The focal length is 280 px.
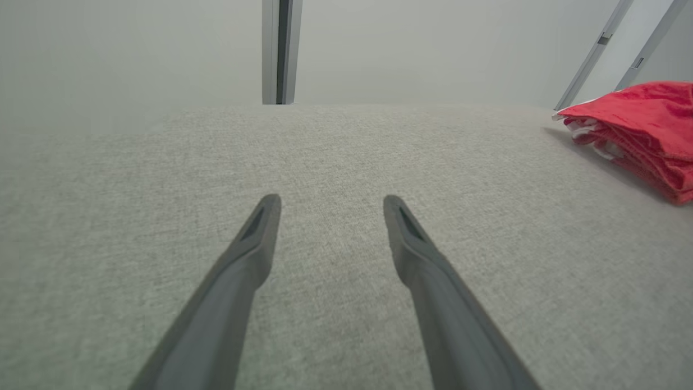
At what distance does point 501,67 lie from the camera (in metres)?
0.77

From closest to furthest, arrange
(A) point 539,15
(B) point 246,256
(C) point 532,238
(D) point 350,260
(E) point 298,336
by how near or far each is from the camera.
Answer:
1. (B) point 246,256
2. (E) point 298,336
3. (D) point 350,260
4. (C) point 532,238
5. (A) point 539,15

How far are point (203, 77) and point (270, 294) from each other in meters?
0.50

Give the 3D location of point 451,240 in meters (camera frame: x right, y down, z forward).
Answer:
(0.055, 0.024, 0.146)

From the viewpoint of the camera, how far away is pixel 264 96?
0.55 metres

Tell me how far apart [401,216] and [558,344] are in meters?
0.09

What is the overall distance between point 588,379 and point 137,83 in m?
0.62

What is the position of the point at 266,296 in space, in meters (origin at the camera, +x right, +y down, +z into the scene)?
(-0.031, 0.039, 0.106)

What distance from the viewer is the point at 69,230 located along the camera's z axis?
0.371 feet

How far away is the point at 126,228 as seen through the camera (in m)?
0.12

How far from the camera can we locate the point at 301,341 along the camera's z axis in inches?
3.82

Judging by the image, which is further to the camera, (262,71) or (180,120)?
(262,71)

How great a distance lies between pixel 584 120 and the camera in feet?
0.95

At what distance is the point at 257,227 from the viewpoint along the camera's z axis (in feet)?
0.29

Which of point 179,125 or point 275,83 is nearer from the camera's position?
point 179,125

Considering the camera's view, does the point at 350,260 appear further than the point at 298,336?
Yes

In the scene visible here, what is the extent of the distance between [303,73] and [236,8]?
0.549 ft

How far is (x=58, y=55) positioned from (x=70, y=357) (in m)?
0.52

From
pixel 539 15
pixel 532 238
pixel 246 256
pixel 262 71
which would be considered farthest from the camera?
pixel 539 15

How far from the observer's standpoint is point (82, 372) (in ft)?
0.26

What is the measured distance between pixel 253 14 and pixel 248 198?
0.45 metres

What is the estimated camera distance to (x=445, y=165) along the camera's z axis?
0.21 metres

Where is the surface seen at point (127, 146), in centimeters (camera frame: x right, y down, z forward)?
(-14.0, -3.1, 16.9)
